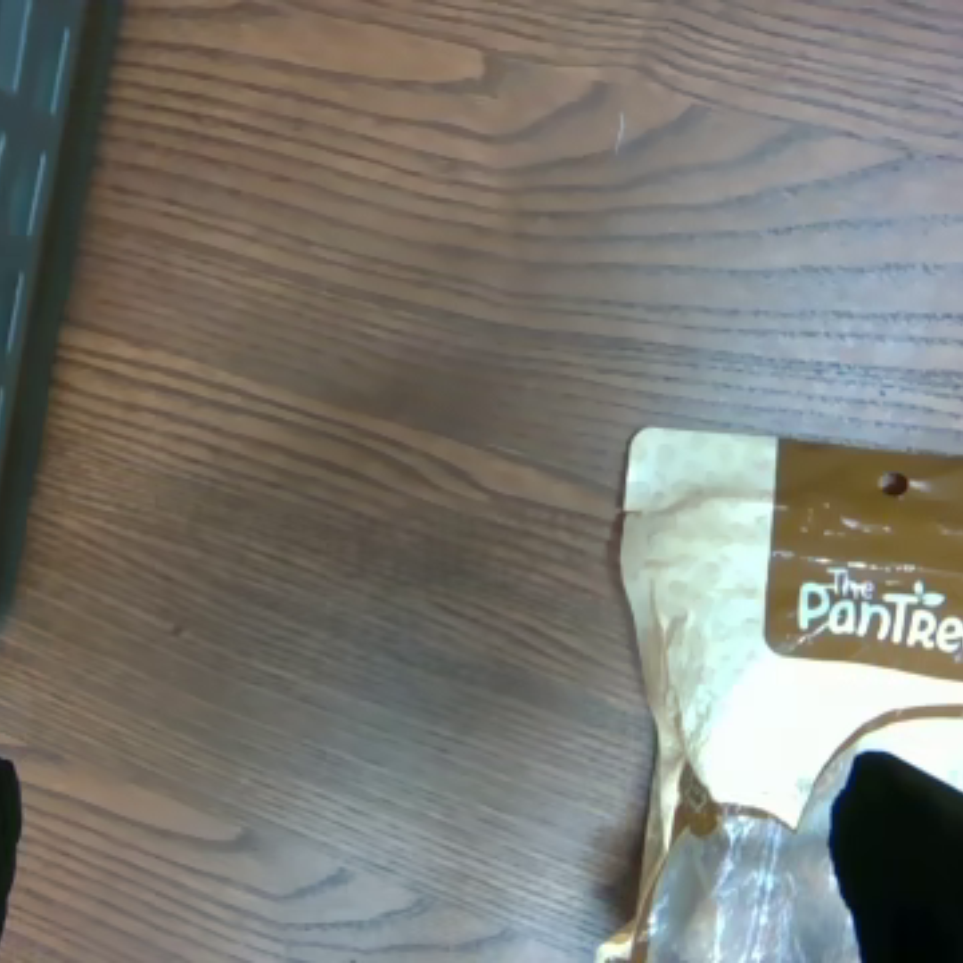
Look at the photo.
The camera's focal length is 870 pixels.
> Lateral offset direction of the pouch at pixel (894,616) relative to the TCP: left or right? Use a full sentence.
With the gripper as reference, the pouch at pixel (894,616) sits to the right.
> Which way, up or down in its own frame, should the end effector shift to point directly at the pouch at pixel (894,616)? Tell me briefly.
Go down.
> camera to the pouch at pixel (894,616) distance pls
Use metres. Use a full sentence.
The pouch at pixel (894,616) lies at roughly 0.25 meters from the camera.
